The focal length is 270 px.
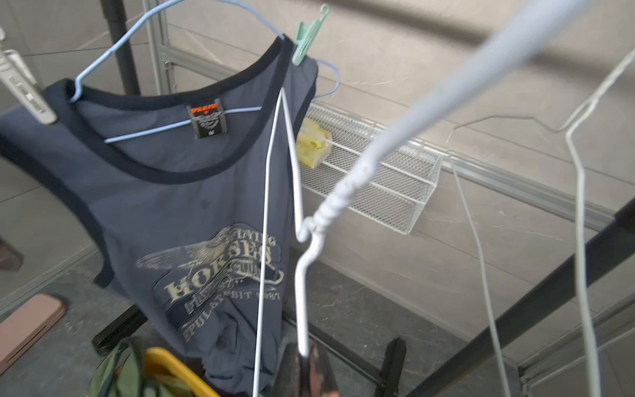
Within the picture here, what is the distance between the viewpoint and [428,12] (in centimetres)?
46.1

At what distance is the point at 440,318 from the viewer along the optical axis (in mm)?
743

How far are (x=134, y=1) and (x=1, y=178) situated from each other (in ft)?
1.549

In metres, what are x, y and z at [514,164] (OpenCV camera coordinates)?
(0.376, -0.060, 0.519)

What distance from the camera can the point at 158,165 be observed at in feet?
1.050

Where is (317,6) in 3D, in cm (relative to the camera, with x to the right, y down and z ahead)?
(0.0, -35.1, 52.9)

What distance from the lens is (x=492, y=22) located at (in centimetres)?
43.3

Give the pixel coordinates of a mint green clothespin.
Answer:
[309,41]

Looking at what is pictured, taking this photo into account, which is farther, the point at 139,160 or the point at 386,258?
the point at 386,258

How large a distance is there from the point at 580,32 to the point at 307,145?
1.445 ft

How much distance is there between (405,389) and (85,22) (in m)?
1.037

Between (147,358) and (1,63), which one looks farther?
(147,358)

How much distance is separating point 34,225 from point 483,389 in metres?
1.141

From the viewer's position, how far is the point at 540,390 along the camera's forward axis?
65.6 centimetres

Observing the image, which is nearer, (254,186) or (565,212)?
(254,186)

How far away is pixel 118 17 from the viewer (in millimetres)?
343

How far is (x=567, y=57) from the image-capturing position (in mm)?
418

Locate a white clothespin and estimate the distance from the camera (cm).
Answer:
(17, 83), 20.5 cm

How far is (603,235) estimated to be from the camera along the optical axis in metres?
0.199
